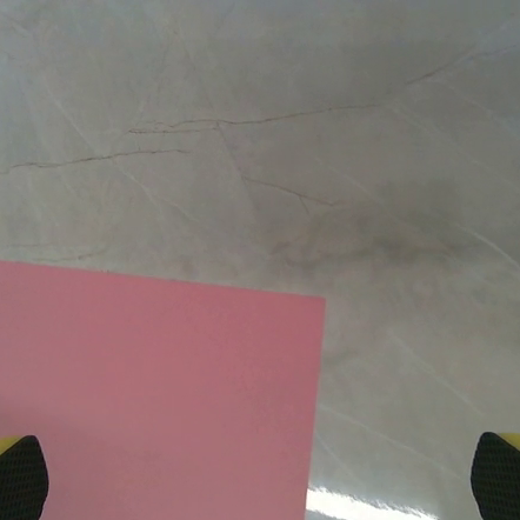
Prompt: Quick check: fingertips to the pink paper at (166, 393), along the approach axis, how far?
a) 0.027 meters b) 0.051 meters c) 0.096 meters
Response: b) 0.051 meters

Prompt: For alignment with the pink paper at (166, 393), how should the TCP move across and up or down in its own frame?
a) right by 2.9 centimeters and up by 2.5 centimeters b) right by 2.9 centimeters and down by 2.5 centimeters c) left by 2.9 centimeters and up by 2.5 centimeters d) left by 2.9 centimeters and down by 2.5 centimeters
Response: d) left by 2.9 centimeters and down by 2.5 centimeters

